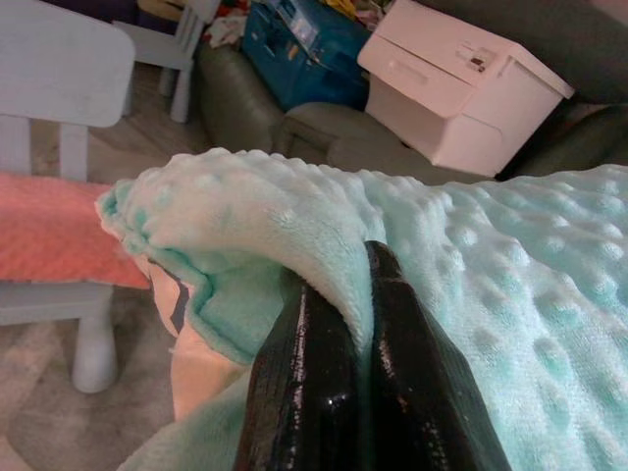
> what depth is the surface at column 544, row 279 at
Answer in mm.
119
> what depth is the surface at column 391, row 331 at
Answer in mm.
65
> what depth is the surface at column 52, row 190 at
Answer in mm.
675
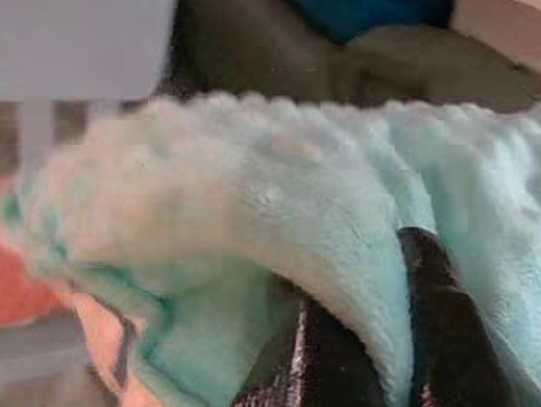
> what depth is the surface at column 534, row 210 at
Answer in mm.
115
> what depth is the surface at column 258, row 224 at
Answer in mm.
80
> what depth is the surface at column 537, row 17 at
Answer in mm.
1005
